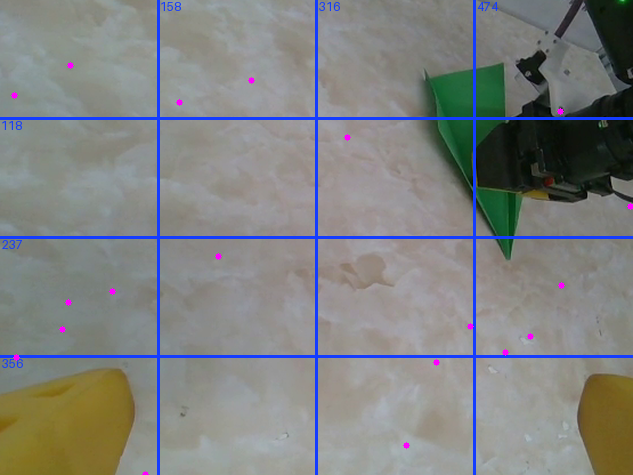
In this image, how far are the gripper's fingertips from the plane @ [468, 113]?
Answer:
379 mm
